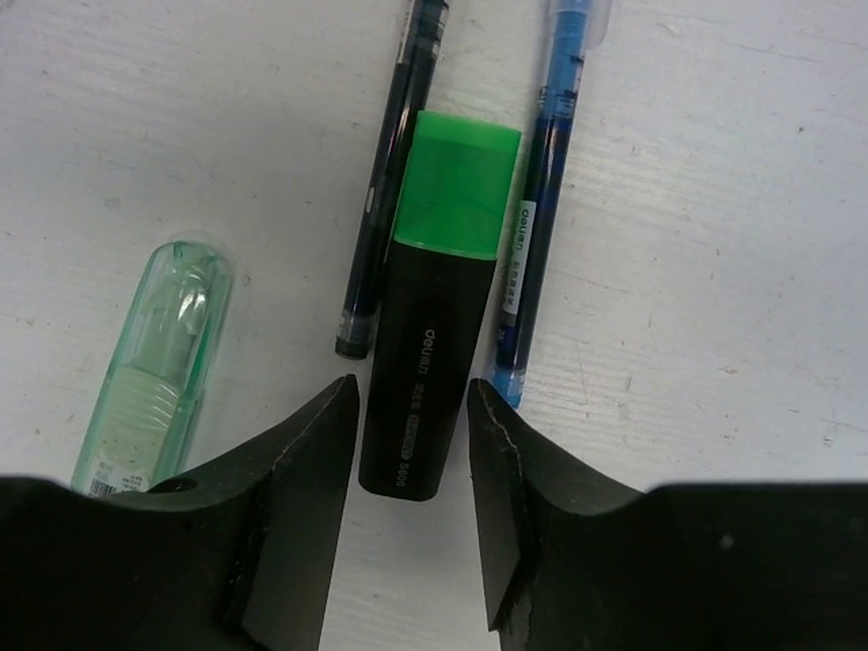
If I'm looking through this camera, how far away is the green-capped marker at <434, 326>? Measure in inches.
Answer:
5.3 in.
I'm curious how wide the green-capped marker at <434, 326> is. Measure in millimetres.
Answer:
Around 26 mm across.
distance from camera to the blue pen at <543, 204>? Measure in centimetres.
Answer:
It's roughly 13.6 cm from the lens.
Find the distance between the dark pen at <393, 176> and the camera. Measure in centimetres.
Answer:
Approximately 13.6 cm.
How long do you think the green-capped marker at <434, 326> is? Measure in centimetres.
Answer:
I make the green-capped marker at <434, 326> about 10.3 cm.
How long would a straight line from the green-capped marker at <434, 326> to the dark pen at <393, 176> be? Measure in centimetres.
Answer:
Roughly 3.9 cm.
